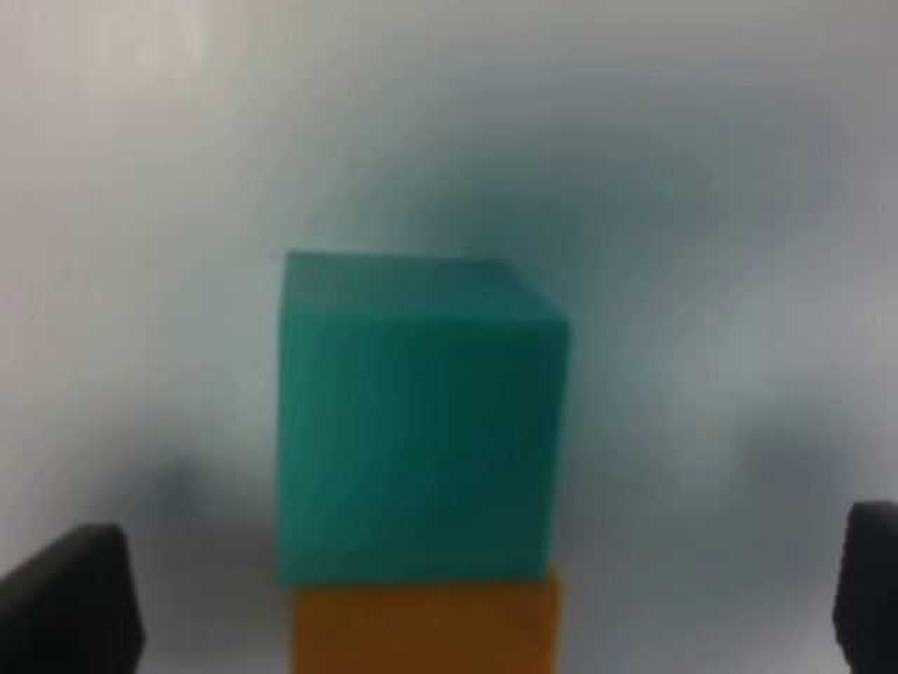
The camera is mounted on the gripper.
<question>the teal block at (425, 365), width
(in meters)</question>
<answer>It's about 0.038 metres across.</answer>
